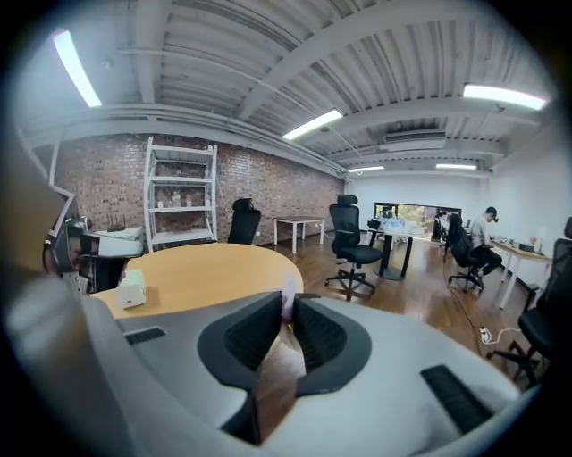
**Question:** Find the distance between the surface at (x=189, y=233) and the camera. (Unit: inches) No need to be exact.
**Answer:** 74 in.

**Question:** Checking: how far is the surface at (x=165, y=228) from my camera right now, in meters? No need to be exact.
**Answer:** 1.88 m.

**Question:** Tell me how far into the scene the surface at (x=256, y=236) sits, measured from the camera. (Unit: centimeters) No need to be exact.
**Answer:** 318 cm.

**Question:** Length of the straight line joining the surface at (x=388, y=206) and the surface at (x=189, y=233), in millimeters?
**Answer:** 6124 mm.

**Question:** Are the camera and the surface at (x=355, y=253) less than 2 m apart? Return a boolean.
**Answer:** True

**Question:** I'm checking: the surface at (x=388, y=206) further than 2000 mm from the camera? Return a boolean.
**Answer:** True

